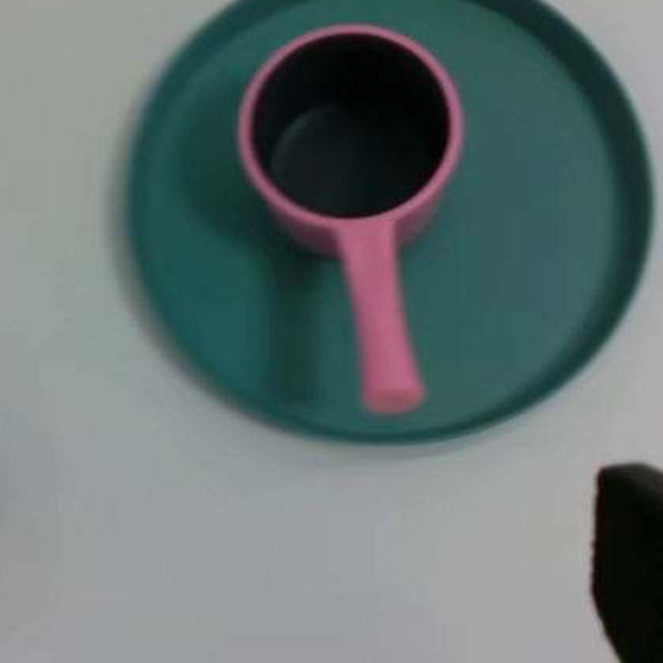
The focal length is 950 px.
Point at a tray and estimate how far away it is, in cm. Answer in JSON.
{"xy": [542, 223], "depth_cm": 42.1}
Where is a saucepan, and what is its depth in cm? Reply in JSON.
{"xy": [354, 145], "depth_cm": 44.5}
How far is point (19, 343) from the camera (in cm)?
45.5
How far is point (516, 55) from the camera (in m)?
0.443
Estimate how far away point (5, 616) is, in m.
0.423
